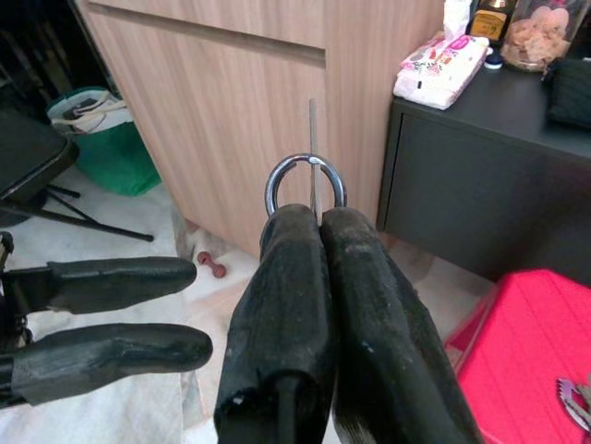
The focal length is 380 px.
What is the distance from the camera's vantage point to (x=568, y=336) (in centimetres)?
47.3

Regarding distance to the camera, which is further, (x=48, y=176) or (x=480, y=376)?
(x=48, y=176)

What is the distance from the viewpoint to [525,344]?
0.470 metres

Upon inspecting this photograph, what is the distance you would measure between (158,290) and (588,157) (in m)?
0.587

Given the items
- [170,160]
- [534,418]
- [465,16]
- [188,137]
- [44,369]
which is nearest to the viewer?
[44,369]

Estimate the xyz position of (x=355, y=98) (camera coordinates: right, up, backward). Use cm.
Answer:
(8.8, 16.8, -54.1)

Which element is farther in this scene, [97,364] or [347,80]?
[347,80]

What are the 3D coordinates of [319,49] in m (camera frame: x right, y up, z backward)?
(0.030, 0.198, -0.448)

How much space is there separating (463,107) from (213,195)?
573 millimetres

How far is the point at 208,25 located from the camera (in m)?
0.527

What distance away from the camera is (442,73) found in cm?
57.3

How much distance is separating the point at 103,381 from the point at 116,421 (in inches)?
34.50

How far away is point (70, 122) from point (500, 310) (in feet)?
4.414

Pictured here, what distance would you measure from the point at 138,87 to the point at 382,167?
530 mm

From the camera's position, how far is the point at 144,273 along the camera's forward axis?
20.0 centimetres

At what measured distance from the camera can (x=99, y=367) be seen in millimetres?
150

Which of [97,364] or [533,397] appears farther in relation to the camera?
[533,397]

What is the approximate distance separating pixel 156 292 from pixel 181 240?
3.409 feet

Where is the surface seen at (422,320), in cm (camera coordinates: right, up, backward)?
(2.1, -1.7, -6.0)

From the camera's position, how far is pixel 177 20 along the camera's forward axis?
586 mm

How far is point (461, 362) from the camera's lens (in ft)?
1.614

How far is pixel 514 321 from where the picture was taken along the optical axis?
0.492 meters

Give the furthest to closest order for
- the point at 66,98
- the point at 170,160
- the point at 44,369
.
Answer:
the point at 66,98 → the point at 170,160 → the point at 44,369
